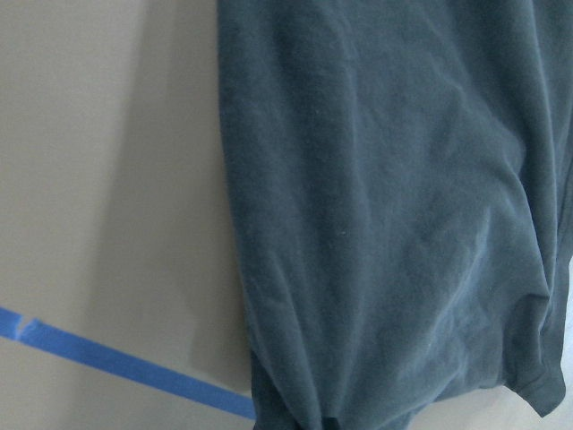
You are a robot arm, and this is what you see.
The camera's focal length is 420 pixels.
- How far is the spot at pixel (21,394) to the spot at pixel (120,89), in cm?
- 12.0 cm.
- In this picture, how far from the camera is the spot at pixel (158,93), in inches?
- 6.2 in.
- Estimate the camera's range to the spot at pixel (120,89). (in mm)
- 152 mm.
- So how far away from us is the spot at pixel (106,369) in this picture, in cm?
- 16.9 cm.
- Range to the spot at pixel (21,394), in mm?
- 156 mm.
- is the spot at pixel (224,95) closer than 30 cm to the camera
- Yep.
